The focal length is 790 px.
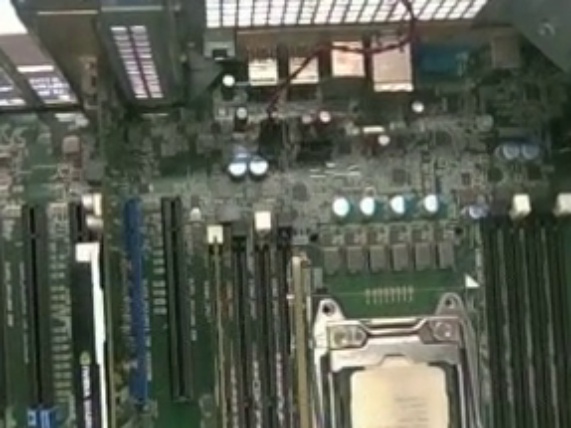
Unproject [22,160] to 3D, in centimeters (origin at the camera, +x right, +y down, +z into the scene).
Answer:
(-11.8, -2.4, 35.6)

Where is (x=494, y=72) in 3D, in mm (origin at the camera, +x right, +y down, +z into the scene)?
(93, -62, 364)

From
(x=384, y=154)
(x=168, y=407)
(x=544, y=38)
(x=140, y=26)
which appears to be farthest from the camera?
(x=384, y=154)

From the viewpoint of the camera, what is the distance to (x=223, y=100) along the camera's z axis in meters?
0.366

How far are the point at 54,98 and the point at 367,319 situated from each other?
16.8 centimetres

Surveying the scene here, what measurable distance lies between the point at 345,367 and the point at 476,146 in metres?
0.119

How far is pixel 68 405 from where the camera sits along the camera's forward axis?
33.6 cm

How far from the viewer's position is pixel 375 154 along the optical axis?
0.368 m

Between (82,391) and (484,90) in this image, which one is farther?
(484,90)

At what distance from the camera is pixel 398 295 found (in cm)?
35.9

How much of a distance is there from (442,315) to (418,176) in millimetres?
65

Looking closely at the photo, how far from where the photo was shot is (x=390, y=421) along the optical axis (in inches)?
13.52

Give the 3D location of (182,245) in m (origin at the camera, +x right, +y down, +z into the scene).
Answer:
(-0.046, 0.015, 0.349)

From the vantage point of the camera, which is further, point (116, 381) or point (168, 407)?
point (168, 407)

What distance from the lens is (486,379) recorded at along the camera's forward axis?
0.356 meters

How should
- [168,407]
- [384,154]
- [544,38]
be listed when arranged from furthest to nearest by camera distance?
[384,154] → [168,407] → [544,38]

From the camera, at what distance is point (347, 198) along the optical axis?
362 millimetres

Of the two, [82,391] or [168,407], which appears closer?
[82,391]

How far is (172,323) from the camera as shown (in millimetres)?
343

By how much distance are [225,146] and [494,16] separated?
12.7cm

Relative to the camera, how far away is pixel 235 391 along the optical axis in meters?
0.346

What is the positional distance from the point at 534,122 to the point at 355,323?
0.127m

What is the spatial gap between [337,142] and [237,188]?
50 mm
